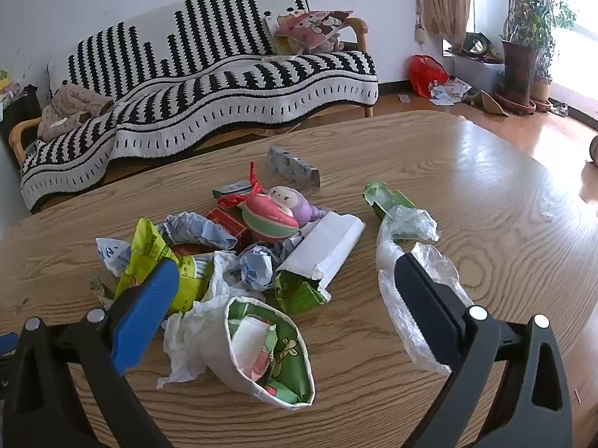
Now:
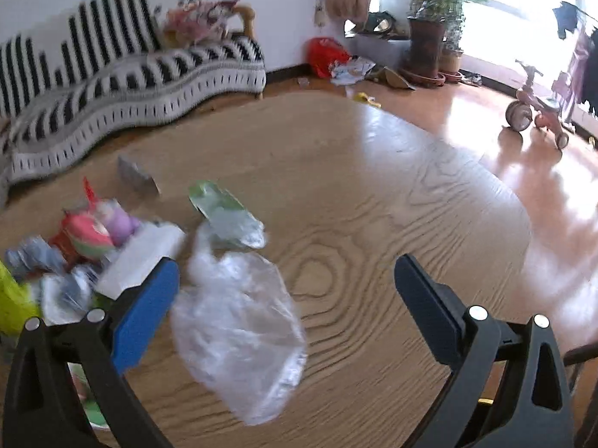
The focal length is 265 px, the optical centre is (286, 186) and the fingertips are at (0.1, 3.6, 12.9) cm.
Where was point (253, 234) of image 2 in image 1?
[430, 230]
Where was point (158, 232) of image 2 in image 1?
[343, 221]
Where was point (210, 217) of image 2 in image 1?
[389, 213]
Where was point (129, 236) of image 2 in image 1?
[309, 222]
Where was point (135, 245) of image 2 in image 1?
[321, 230]
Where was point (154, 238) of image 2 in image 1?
[340, 226]
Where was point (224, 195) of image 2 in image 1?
[393, 195]
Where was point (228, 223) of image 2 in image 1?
[407, 219]
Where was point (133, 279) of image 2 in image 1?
[329, 261]
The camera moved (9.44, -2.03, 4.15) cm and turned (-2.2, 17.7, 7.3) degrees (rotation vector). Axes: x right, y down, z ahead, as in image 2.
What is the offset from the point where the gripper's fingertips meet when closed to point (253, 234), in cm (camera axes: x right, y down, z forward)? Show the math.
Match in image 1: (430, 230)
Lens distortion: too large to triangulate
Estimated depth ≈ 22.4 cm
Right of the camera = (x - centre x) × depth / focal length = (253 - 286) × 22.4 / 265 = -2.8 cm
Down from the camera = (y - centre y) × depth / focal length = (234 - 186) × 22.4 / 265 = 4.1 cm
From the fingertips = (right, down, depth) - fingertips = (-2.8, 4.1, 22.4) - (0.1, 3.6, 12.9) = (-2.9, 0.5, 9.5) cm
Would the fingertips close on that exact spot? no
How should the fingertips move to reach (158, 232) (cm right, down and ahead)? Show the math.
Match in image 1: (343, 221)
Lens distortion: too large to triangulate
Estimated depth ≈ 21.8 cm
Right of the camera ≈ -11.6 cm
Down from the camera ≈ 4.1 cm
From the fingertips = (right, down, depth) - fingertips = (-11.6, 4.1, 21.8) - (0.1, 3.6, 12.9) = (-11.7, 0.5, 8.9) cm
Would the fingertips close on that exact spot? no
